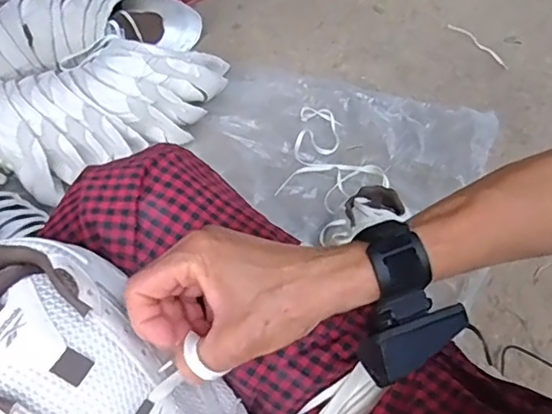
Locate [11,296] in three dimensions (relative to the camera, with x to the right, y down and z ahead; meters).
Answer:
(-0.151, 0.050, 0.336)

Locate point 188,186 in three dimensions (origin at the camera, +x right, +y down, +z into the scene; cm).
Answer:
(-6.5, -1.6, 42.3)

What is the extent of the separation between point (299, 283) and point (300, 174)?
0.624m

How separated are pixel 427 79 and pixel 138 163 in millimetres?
801

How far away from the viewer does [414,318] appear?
34.4 centimetres

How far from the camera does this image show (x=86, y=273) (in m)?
0.354

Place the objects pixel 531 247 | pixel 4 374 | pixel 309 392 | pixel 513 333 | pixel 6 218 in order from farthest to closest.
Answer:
pixel 513 333 → pixel 6 218 → pixel 309 392 → pixel 531 247 → pixel 4 374

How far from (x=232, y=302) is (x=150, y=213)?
11.7 cm

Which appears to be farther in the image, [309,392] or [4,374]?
[309,392]

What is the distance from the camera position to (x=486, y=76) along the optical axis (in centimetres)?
108.6

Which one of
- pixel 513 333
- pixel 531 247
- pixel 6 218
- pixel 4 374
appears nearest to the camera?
pixel 4 374

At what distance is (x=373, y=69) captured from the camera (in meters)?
1.074

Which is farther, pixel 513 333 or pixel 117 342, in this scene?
pixel 513 333

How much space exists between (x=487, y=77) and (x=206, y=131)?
1.900 ft

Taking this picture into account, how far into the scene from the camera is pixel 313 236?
869mm

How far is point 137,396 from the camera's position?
341mm

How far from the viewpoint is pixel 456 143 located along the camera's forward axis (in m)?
0.936

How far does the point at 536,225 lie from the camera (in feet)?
1.149

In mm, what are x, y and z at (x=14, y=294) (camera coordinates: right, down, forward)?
(-150, 49, 337)

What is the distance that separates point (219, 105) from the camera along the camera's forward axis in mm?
995

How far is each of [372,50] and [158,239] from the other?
0.824 m

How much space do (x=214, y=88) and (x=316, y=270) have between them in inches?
26.43

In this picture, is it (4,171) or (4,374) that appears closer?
(4,374)
